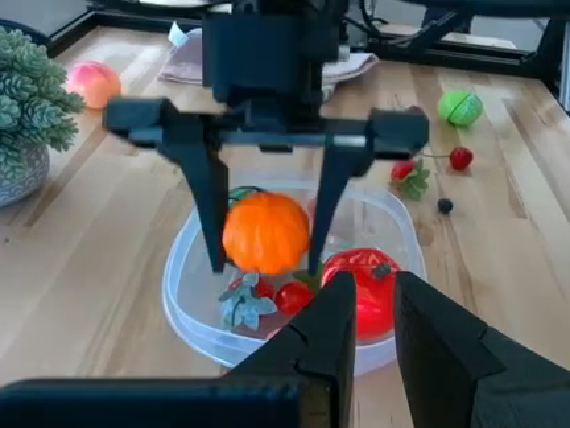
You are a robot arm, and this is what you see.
Operator: Determine whether the small red tomato located at (293, 296) is down or up from the orange pumpkin located at (267, 222) in the image.
Robot: down
Operator: In terms of the image's left and right, which way does the red round toy fruit located at (372, 268) go to reach the orange ball located at (94, 82)?
Robot: left
Operator: Answer farther or closer: relative to the camera, which way must the orange ball located at (94, 82) move to reach the orange pumpkin located at (267, 222)?
Robot: closer
Operator: Quick one: the orange pumpkin located at (267, 222) wider than 0.02 m? Answer yes or no.
Robot: yes
Operator: To get to the orange ball located at (94, 82) in this view, which way must the orange pumpkin located at (267, 222) slide, left or right?
Robot: left
Operator: Image-space vertical direction of the red round toy fruit located at (372, 268) relative to the orange ball located at (94, 82): up or down?
Robot: down
Operator: Taking the small red tomato located at (293, 296) as the fixed target, in which direction, right or left, must the orange ball located at (94, 82) travel within the frame?
Robot: right
